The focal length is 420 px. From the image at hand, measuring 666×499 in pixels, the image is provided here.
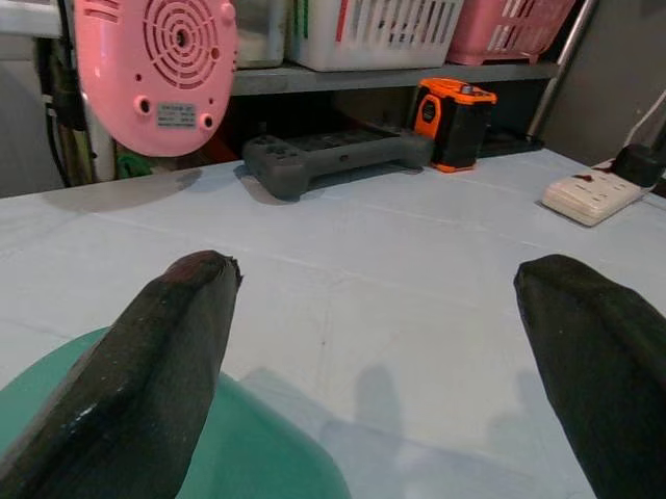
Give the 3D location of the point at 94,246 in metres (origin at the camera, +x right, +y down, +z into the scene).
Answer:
(-0.167, 0.003, 0.293)

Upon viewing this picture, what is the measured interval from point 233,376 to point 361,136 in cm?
31.0

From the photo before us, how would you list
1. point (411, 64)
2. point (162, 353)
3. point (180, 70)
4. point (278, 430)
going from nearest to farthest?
point (162, 353) → point (278, 430) → point (180, 70) → point (411, 64)

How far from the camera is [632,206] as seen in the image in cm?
47.4

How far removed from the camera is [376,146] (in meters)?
0.423

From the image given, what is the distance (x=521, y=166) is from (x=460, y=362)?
1.194ft

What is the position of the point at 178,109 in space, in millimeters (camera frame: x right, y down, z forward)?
(-115, -99, 314)

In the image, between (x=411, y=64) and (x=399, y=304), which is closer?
(x=399, y=304)

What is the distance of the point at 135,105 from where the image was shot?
28.2 centimetres

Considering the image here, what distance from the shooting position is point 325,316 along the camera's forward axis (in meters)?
0.262

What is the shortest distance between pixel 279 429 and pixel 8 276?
19.8 cm

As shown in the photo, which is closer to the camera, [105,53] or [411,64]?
[105,53]

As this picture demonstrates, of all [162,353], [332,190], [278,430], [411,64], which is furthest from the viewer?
[411,64]

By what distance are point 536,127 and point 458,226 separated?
1.756ft

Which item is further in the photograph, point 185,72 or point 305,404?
point 185,72

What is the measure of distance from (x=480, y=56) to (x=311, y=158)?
37.4 centimetres

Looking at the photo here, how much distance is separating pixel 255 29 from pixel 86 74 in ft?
0.615

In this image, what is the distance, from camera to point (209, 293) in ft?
0.265

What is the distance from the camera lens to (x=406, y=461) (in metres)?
0.191

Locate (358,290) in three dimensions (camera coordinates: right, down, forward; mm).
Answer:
(18, 33, 287)

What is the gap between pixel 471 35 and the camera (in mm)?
573

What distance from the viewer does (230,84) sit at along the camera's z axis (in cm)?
35.4

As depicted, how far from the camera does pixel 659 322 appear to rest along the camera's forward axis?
67 mm
